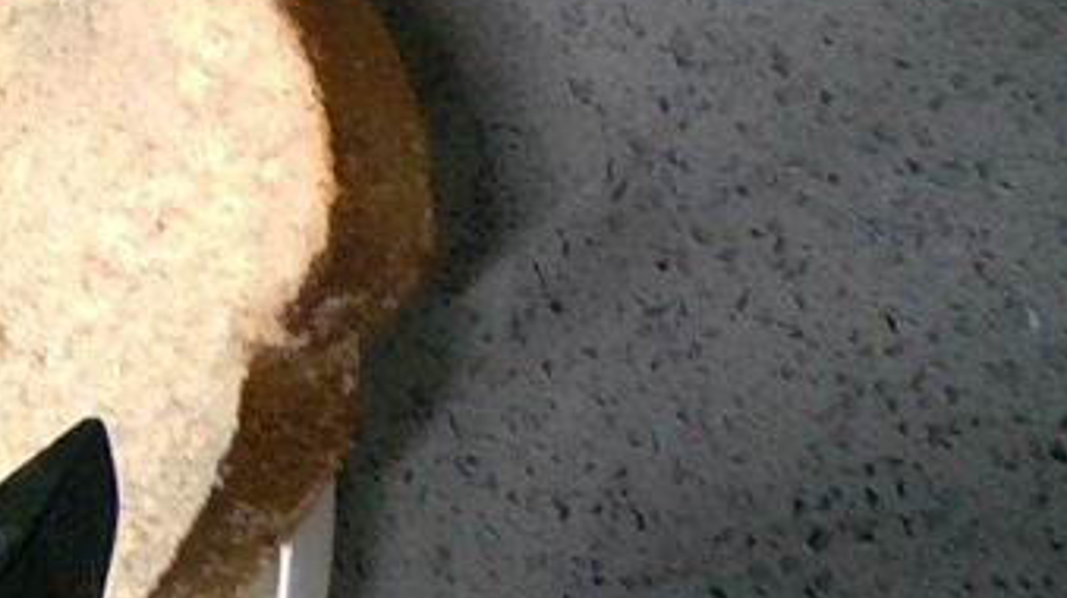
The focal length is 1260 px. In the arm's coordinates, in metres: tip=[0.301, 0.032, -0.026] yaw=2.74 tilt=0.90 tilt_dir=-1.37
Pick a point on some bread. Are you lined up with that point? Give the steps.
Bread: at (155, 228)
Going straight down, the gripper lands at: (858, 440)
Error right in the picture ≈ -0.082 m
Error up in the picture ≈ 0.027 m
Picture right, in the arm's axes = (cos(yaw), sin(yaw)) = (cos(2.74), sin(2.74)) = (-0.920, 0.391)
Picture up, in the arm's axes = (-sin(yaw), cos(yaw)) = (-0.391, -0.920)
Move = error right × picture right + error up × picture up = -0.082 × (-0.920, 0.391) + 0.027 × (-0.391, -0.920) = (0.065, -0.057) m
Target = tip + move = (0.301, 0.032) + (0.065, -0.057) = (0.366, -0.025) m
Length of the move = √(0.065² + (-0.057)²) = 0.086 m
Lined up (within 0.02 m)? 0.086 ≥ 0.02, so no
